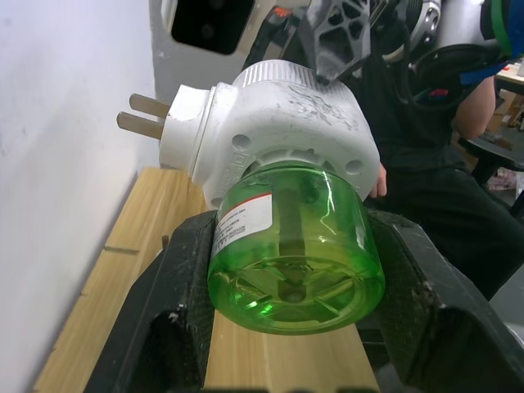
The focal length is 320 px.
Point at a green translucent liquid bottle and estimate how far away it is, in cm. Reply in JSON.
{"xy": [295, 269], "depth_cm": 6.9}
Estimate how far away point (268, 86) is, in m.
0.101
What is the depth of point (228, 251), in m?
0.070
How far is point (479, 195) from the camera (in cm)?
88.2
